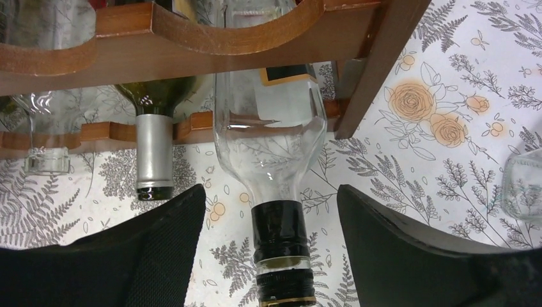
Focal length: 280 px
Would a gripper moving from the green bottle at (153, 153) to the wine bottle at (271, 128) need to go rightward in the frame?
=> Yes
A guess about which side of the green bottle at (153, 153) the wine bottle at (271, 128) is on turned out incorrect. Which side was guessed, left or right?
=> Left
